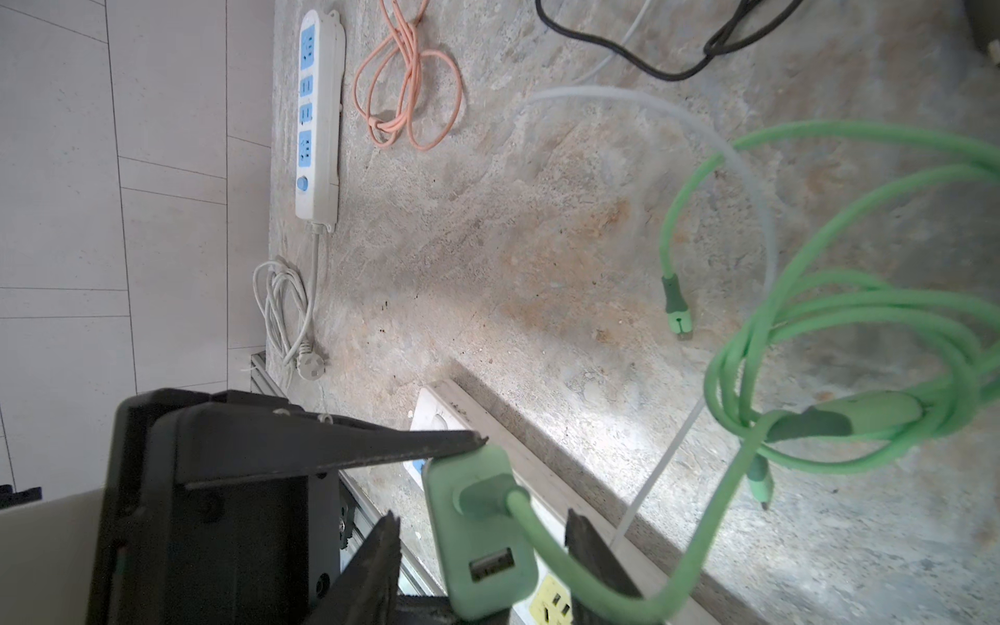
> If objects in the photo were listed from top to bottom, which of the white power strip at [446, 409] or the green plug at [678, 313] would come earlier?
the green plug
> If you read the photo like a line of English text, does the green plug come before or after the middle?
after
> Of the two sideways gaps around the green plug, is the gap to the left border the smaller one?
no
> If the true camera distance of the green plug were mistakenly recorded as the distance of the white power strip, would the recorded value for the white power strip be too high or too low?
too low
> Assuming the green plug and the white power strip were identical in real size, which would cover fewer pixels, the green plug or the white power strip?
the white power strip
> Rejecting the object shown lower in the frame, which of the white power strip or the green plug would be chosen?
the green plug
